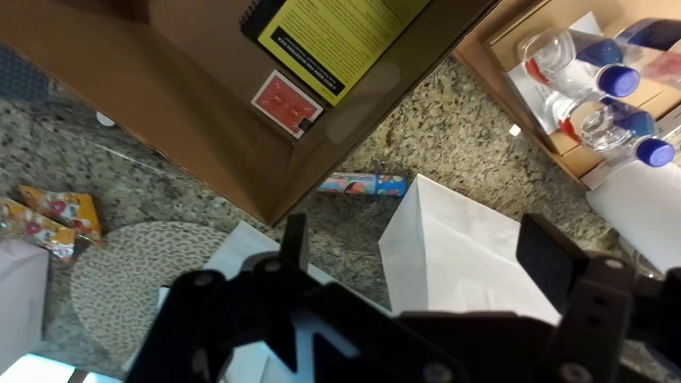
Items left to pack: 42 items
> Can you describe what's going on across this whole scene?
A speckled stone countertop is covered with assorted items, including an open cardboard box with a yellow-covered item and a red card inside. Bottles with blue caps sit in another box at the upper right, while white paper bags, small snack packets and a woven mat are spread around. Black gripper parts reach in from the bottom edge.
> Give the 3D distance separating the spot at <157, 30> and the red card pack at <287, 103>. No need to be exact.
21 cm.
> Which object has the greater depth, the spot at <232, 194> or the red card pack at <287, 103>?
The red card pack at <287, 103>.
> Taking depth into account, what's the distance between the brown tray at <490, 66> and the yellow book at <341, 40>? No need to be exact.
23 cm.
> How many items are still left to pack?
There are 42 items left to pack.
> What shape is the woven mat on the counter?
Round
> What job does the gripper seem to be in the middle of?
Sorting or packing items
